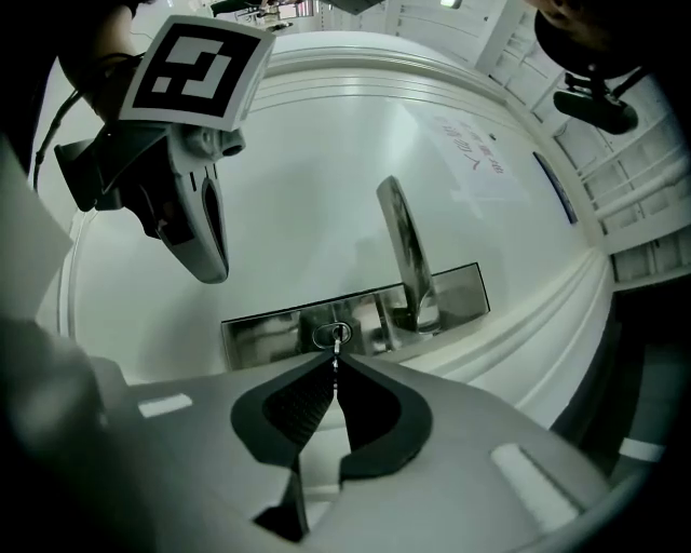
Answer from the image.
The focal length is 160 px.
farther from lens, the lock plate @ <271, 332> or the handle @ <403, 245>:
lock plate
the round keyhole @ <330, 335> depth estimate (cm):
15.5
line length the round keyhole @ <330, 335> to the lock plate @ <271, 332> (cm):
6.3
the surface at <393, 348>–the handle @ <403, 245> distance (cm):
10.1
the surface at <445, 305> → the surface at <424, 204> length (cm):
13.7
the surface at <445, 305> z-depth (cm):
16.8
